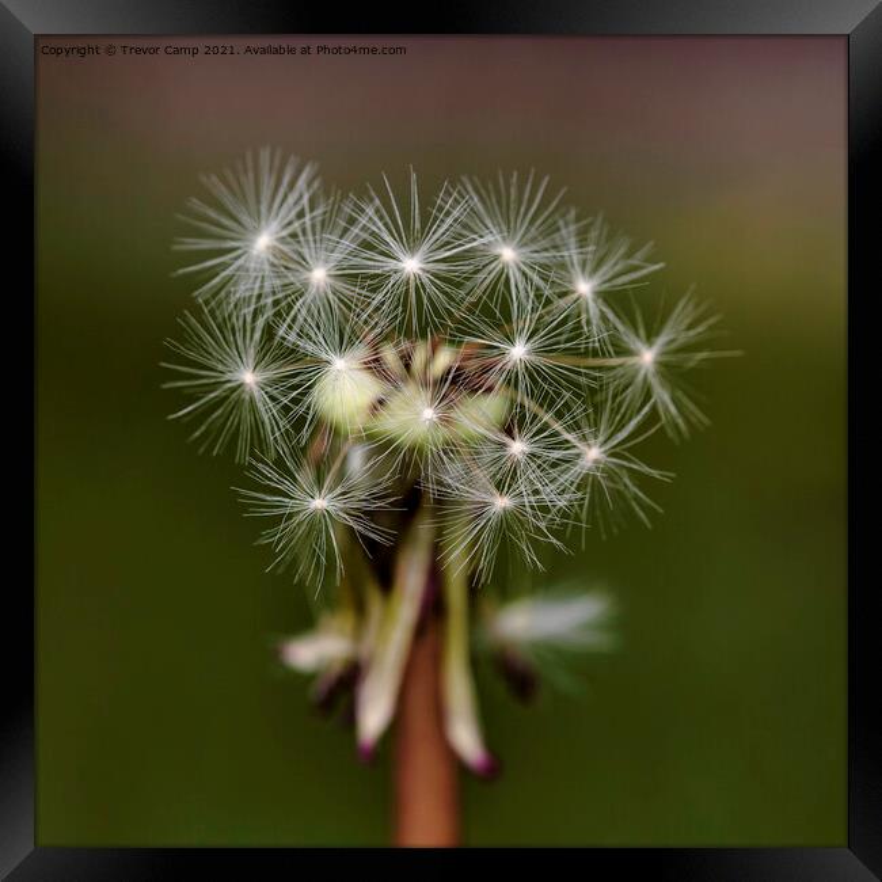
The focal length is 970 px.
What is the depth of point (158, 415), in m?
0.07
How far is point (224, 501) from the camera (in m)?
0.07
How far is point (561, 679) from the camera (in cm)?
6.9
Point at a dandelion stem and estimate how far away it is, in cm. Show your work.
Location: (425, 753)
Endpoints: (425, 846), (428, 618)
Size in pixels = √((428 - 425)² + (846 - 618)²) = 228 px
True size ≈ 1.6 cm
Distance from the camera = focal length · true size / size in pixels = 970 · 1.6 / 228 = 6.8 cm
